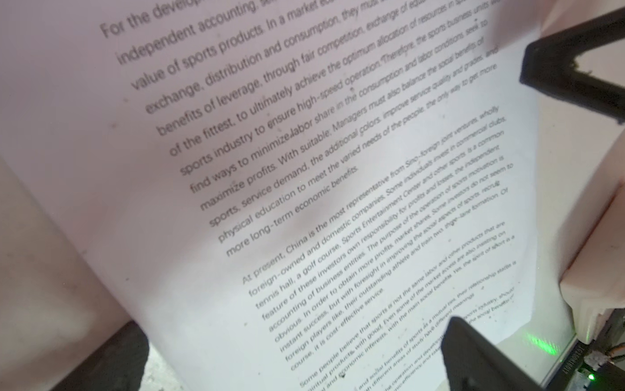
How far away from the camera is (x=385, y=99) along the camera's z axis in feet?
0.393

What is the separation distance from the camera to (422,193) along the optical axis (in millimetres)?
148

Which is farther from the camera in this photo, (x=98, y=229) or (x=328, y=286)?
(x=328, y=286)

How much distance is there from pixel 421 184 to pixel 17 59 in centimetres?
14.7

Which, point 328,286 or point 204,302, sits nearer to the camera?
point 204,302

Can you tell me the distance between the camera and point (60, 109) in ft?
0.224

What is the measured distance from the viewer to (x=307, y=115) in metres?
0.104

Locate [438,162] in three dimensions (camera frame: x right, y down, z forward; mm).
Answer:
(60, -15, 147)

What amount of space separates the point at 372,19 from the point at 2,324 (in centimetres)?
14.2

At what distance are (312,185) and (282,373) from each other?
3.12 inches

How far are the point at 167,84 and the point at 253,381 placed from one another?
0.370 ft

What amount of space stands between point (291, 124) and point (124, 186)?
5.5 centimetres

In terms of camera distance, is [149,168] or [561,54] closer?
[149,168]

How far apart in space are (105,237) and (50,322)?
0.089ft

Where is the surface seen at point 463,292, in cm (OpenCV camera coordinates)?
(9.0, 5.4, 19.3)

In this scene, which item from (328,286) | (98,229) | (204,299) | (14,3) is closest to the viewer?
(14,3)

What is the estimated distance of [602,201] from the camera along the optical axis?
272 mm

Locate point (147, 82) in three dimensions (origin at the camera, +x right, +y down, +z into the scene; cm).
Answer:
(-4.5, -2.9, 7.6)

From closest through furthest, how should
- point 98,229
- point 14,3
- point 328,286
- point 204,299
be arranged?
point 14,3 → point 98,229 → point 204,299 → point 328,286

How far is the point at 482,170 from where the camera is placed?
0.167 metres

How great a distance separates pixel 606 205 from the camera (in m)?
0.279

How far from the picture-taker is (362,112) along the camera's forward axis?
0.116 m

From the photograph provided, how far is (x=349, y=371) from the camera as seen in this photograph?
15.9cm
